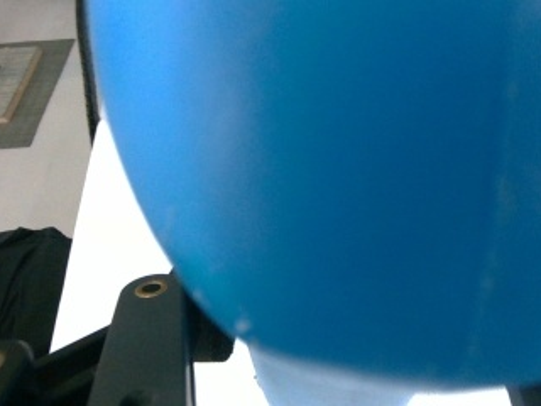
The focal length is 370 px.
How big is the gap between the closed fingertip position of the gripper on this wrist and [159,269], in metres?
0.200

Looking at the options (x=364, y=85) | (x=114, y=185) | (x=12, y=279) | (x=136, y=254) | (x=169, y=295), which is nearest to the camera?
(x=364, y=85)

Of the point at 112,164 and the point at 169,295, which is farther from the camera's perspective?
the point at 112,164

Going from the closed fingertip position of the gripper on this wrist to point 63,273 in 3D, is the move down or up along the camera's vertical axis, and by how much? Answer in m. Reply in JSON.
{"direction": "down", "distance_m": 0.069}

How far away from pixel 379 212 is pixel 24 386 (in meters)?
0.066

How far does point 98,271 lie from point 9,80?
1576 mm

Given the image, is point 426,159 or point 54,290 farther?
point 54,290

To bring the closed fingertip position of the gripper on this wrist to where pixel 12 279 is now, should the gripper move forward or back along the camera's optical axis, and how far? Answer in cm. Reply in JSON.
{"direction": "forward", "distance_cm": 28.9}

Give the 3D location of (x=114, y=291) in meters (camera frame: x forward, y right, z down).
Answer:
(0.275, -0.113, 0.064)

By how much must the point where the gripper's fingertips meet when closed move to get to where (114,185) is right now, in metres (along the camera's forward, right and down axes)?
(0.217, -0.152, -0.022)

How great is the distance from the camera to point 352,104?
0.139ft

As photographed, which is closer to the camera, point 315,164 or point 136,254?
point 315,164

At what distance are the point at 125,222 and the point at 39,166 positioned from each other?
1170mm

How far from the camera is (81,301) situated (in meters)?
0.273

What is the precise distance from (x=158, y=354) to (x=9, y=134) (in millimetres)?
1606

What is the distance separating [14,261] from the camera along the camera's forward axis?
0.413 metres

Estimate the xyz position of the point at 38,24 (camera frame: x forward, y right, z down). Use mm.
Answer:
(1754, -1061, -819)

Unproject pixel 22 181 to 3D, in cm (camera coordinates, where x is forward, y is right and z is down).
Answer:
(124.1, -79.7, -6.9)

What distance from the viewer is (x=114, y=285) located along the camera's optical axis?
27.7 centimetres

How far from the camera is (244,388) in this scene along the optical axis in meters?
0.230

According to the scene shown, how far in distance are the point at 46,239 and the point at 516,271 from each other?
49.4 cm

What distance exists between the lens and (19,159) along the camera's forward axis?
4.247 feet

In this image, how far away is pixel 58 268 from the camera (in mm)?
414

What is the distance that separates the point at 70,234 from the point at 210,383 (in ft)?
3.386

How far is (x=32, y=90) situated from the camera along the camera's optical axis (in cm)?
148.9

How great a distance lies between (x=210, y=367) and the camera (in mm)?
239

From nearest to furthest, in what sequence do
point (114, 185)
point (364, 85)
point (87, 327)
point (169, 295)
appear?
1. point (364, 85)
2. point (169, 295)
3. point (87, 327)
4. point (114, 185)
